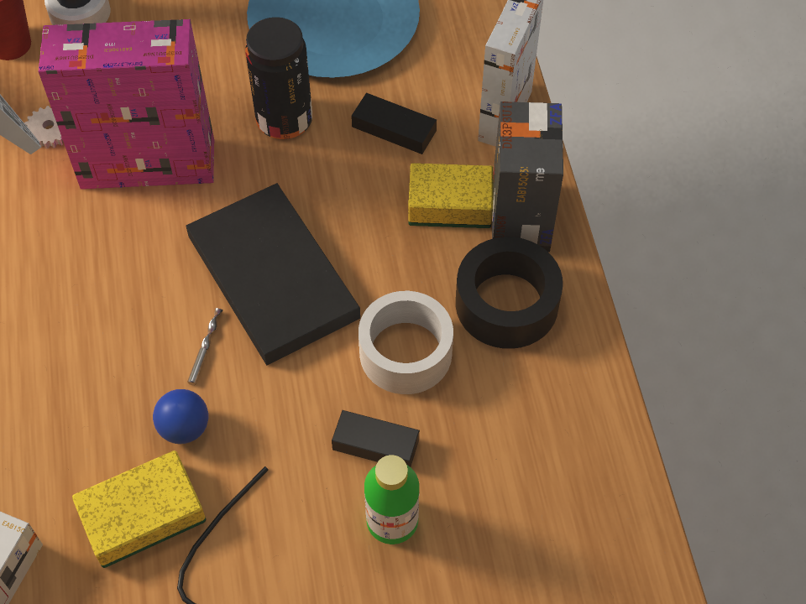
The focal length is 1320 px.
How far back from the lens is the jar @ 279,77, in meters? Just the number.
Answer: 1.48
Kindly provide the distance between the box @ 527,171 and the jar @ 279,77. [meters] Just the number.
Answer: 0.31
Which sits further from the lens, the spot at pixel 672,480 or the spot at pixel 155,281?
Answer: spot at pixel 672,480
